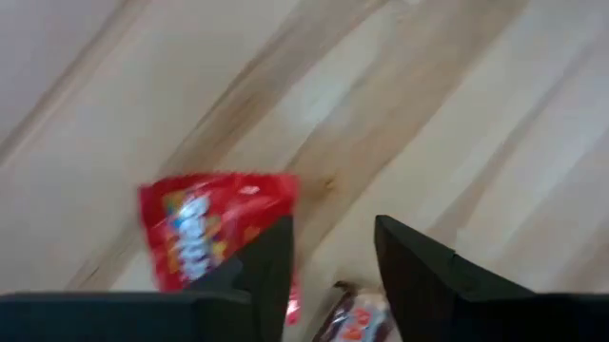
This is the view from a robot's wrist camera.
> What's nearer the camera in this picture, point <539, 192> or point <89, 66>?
Point <89, 66>.
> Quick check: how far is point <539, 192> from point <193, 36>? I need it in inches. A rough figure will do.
8 inches.
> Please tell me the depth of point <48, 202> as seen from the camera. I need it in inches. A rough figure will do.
6 inches.
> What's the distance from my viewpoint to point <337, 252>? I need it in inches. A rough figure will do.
7 inches.
